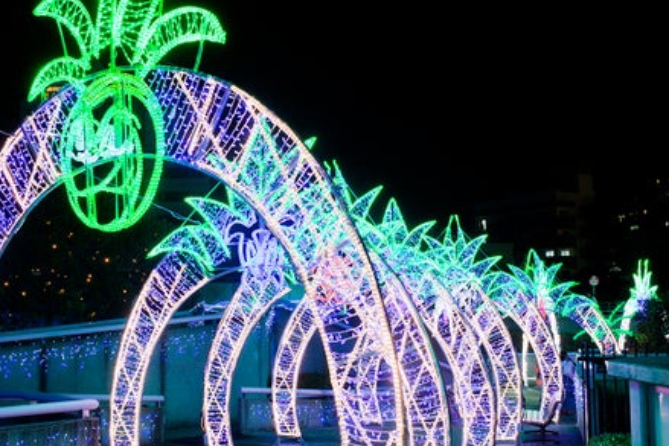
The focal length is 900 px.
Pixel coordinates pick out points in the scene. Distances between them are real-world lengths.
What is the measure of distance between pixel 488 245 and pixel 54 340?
45428mm

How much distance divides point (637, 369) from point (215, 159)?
15.0 ft

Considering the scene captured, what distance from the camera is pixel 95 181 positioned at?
419 inches

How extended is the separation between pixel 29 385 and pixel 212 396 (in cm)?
490

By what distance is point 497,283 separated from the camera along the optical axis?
904 inches

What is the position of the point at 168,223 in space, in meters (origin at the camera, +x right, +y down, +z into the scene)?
(-5.22, 0.00, 28.04)

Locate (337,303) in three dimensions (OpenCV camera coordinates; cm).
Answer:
(2, 72, 809)

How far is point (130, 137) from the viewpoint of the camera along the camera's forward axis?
879 cm

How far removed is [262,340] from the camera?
82.5ft

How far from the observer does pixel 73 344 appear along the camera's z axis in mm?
19915

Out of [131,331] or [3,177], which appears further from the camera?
[131,331]

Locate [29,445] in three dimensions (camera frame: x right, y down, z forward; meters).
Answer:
(-3.87, 2.83, 11.19)

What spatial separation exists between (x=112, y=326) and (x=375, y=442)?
1351 cm

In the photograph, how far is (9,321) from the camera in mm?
21589

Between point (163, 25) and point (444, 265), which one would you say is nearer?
point (163, 25)

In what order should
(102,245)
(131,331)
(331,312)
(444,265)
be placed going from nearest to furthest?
(331,312), (131,331), (444,265), (102,245)

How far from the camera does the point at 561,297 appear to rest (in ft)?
86.5

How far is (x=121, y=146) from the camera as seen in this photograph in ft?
28.7

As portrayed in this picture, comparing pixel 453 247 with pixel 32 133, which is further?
pixel 453 247

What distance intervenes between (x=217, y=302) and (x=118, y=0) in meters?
18.5

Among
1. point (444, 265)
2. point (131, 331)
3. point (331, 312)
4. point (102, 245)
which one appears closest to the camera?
point (331, 312)

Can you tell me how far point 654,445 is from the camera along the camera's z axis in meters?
9.33

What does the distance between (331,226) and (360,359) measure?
1.38 m
